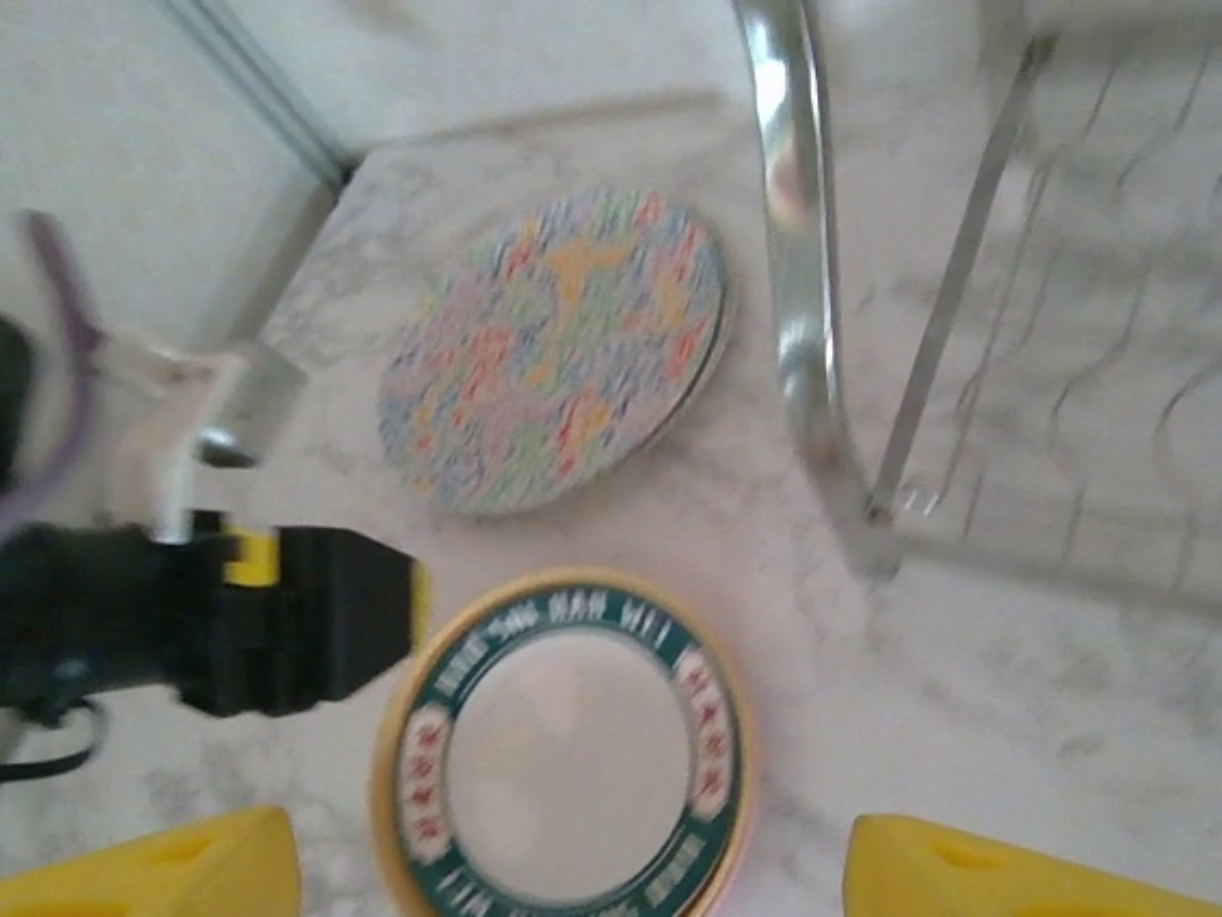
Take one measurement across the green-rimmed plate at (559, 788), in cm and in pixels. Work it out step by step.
Actual size ≈ 19.0 cm
Edges: (385, 871), (735, 696)
Size in pixels = √((735 - 385)² + (871 - 696)²) = 391 px
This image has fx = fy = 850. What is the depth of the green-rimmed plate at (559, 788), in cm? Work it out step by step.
Distance from the camera = focal length × actual size / size in pixels = 850 × 19.0 / 391 = 41.3 cm
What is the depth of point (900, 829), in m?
0.083
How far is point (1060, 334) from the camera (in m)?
0.413
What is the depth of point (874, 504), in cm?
35.0
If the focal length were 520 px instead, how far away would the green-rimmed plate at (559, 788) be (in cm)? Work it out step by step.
Distance from the camera = focal length × actual size / size in pixels = 520 × 19.0 / 391 = 25.3 cm
